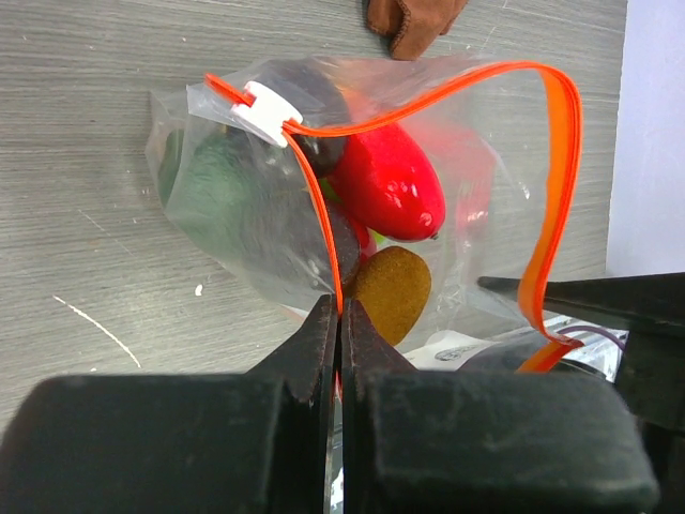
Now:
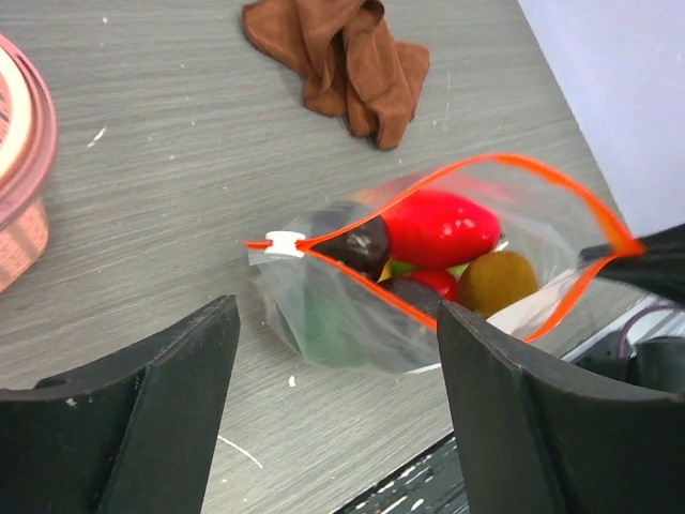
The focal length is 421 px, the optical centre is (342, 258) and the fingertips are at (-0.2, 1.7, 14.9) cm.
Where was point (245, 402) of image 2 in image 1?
[139, 298]
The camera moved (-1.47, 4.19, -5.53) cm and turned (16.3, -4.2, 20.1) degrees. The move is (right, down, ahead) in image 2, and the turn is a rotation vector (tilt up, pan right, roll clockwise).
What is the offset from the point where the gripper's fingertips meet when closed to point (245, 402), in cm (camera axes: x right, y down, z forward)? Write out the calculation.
In image 1: (139, 298)
Lens distortion: small
Corrected for the turn = (139, 298) rotated by (-16.3, 4.2, -20.1) degrees = (207, 489)
Parallax in y = 489 − 402 = 87 px
Pixels from centre = 489 − 258 = 231 px
Depth = (focal length × move down − pixels from centre × move ahead) ÷ parallax = (421 × 4.19 − 231 × (-5.53)) ÷ 87 = (1763.99 − (-1277.43)) ÷ 87 = 3041.42 ÷ 87 = 35.0 cm
Right of the camera = (x − centre x) × depth ÷ focal length = (245 − 342) × 35.0 ÷ 421 = -8.1 cm
Down from the camera = (y − centre y) × depth ÷ focal length = (402 − 258) × 35.0 ÷ 421 = 12.0 cm
From the fingertips = (right, down, depth) − fingertips = (-8.1, 12.0, 35.0) − (-0.2, 1.7, 14.9) = (-7.9, 10.3, 20.1) cm
Between the fingers? no
